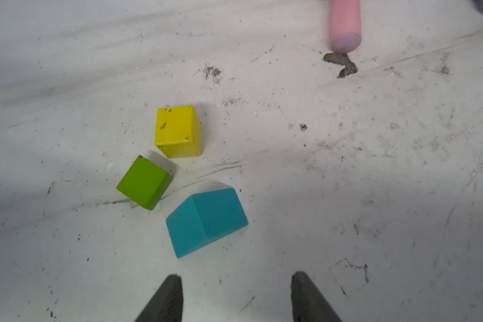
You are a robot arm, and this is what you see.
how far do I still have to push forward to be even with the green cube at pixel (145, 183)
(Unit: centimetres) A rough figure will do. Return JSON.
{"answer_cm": 9}
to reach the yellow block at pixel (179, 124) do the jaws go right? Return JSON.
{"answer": false}
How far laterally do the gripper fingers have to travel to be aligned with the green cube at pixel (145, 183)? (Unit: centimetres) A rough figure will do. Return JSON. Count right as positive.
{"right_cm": -7}
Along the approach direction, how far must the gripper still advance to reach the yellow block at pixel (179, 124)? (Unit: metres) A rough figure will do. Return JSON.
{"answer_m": 0.10}
